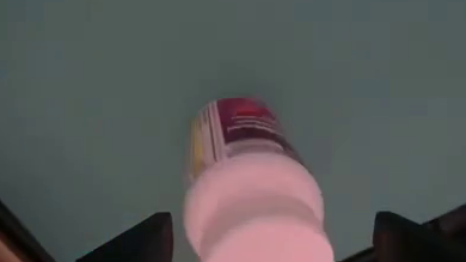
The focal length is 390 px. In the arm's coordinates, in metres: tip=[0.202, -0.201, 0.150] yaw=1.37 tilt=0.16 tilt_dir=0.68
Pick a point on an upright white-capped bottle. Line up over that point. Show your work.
Upright white-capped bottle: at (255, 244)
Going straight down, the gripper lands at: (254, 169)
Offset right in the picture ≈ -0.002 m
Offset up in the picture ≈ -0.020 m
Picture right, in the arm's axes = (cos(yaw), sin(yaw)) = (cos(1.37), sin(1.37)) = (0.199, 0.980)
Picture up, in the arm's axes = (-sin(yaw), cos(yaw)) = (-0.980, 0.199)
Move = offset right × picture right + offset up × picture up = -0.002 × (0.199, 0.980) + (-0.020) × (-0.980, 0.199) = (0.019, -0.006) m
Target = tip + move = (0.202, -0.201) + (0.019, -0.006) = (0.221, -0.207) m
Length of the move = √(0.019² + (-0.006)²) = 0.01992 m
Lined up before the move (within 0.02 m)? 0.01992 < 0.02, so yes
